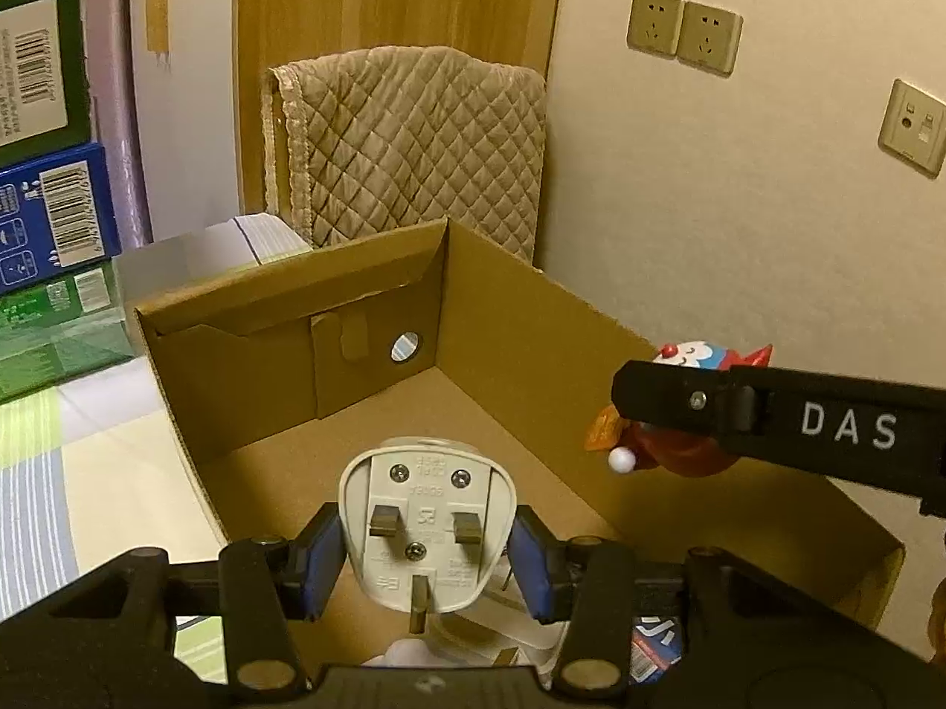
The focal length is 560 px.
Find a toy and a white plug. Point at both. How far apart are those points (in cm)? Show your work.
Toy: pixel (634, 444), depth ≈ 17.9 cm
White plug: pixel (428, 511), depth ≈ 13.7 cm
Difference across the image ≈ 7.1 cm
Depth difference = 17.9 − 13.7 = 4.2 cm
Total distance = √(difference across the image² + depth difference²) = √(7.1² + 4.2²) = 8.2 cm
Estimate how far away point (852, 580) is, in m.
0.189
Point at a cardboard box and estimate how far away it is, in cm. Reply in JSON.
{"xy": [279, 377], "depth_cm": 34.4}
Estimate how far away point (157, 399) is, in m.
0.389
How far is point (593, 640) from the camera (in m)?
0.068
